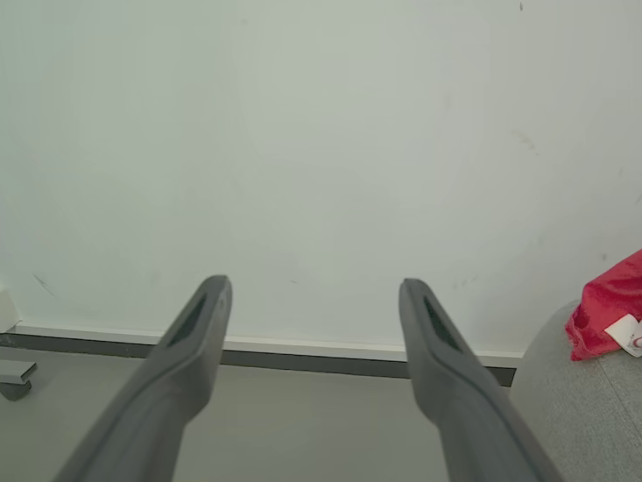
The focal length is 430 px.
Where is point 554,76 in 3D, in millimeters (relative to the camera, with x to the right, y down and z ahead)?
(294, -207, 542)

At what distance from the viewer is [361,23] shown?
0.565 m

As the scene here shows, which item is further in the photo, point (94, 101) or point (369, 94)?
point (94, 101)

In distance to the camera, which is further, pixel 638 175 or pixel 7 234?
pixel 7 234

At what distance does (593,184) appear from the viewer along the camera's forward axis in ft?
1.911

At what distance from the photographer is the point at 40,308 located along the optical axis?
2.969 feet

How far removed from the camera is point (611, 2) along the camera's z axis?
0.497 metres

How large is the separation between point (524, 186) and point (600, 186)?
0.099m

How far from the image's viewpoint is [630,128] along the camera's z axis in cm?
54.6

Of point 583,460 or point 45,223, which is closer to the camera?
point 583,460

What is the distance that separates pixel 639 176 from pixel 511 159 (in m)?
0.170

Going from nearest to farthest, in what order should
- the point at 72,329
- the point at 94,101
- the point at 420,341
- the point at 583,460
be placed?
the point at 420,341, the point at 583,460, the point at 94,101, the point at 72,329

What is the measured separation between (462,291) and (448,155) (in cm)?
22.2

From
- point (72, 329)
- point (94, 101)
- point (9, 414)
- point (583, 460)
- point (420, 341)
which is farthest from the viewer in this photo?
point (72, 329)

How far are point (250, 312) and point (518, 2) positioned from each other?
2.041ft

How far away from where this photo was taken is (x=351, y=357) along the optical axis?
777 millimetres

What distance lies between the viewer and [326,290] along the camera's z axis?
29.14 inches

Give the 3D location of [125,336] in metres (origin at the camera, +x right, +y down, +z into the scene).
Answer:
(-0.406, 0.197, 0.876)

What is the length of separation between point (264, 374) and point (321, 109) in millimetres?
507

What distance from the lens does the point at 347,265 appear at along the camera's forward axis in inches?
28.00

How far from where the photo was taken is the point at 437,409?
0.268ft

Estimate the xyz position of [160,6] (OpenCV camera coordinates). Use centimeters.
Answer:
(-22.5, -32.8, 60.8)

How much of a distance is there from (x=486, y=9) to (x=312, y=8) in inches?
8.59
